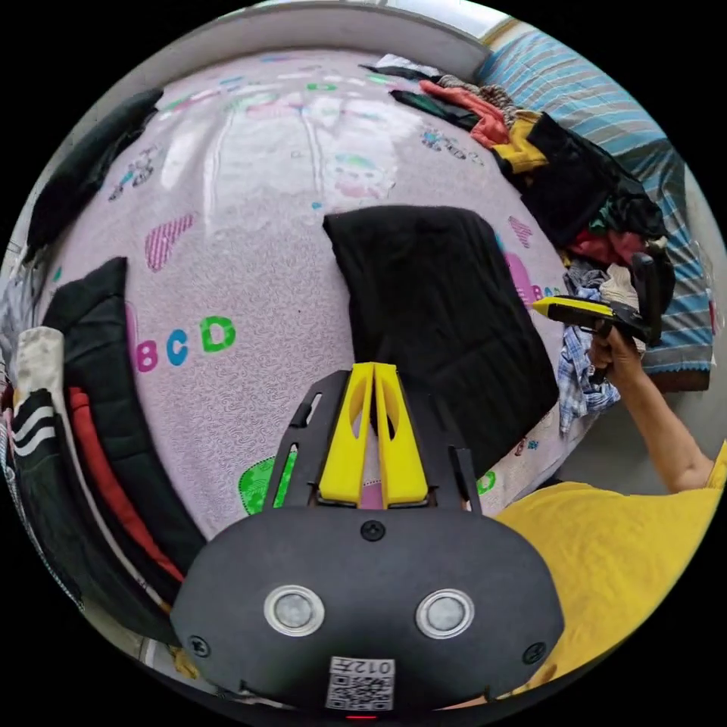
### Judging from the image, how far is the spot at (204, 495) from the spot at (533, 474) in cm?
roughly 62.9 cm

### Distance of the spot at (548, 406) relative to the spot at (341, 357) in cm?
roughly 41.0 cm

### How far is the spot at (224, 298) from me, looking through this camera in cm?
roughly 21.7 cm

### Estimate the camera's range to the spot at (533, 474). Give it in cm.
roughly 36.5 cm

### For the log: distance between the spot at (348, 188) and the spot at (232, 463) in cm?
roughly 43.6 cm

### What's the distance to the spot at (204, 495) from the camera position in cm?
roughly 19.8 cm

